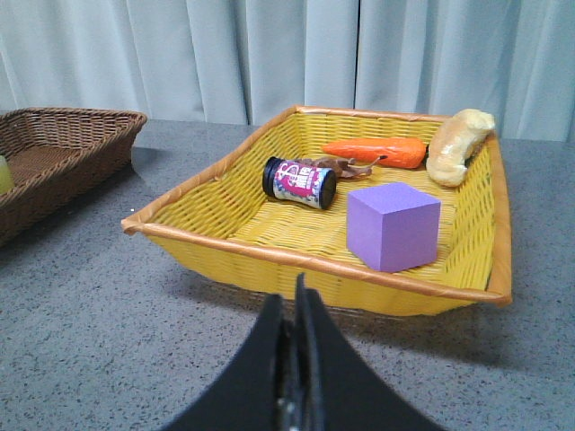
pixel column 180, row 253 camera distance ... 36.7 cm
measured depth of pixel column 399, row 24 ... 69.0 cm
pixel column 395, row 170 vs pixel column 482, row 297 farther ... Pixel column 395, row 170
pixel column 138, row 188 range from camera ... 59.6 cm
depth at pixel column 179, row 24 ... 76.5 cm
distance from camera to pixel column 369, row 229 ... 39.0 cm
